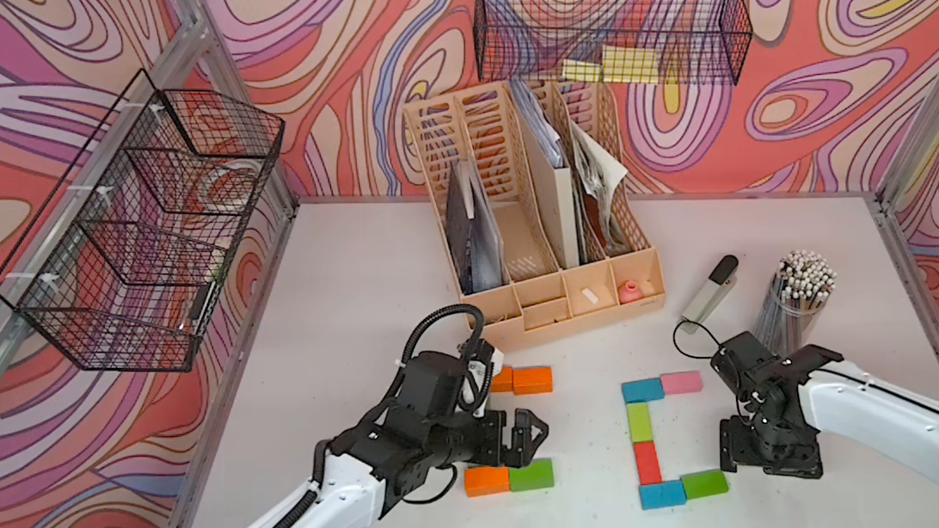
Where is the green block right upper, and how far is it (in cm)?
(539, 475), 87.6 cm
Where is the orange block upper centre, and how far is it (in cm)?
(539, 379), 97.1 cm
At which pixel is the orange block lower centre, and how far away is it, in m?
(479, 482), 0.862 m
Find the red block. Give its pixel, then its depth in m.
(648, 463), 0.892 m
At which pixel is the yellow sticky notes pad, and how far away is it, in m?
(604, 70), 0.867 m
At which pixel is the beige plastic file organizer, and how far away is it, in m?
(544, 238), 1.051 m
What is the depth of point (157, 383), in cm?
88.1
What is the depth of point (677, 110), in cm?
112.9
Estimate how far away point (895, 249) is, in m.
1.193
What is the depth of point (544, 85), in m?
1.031
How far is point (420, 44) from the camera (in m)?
1.026
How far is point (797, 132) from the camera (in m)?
1.157
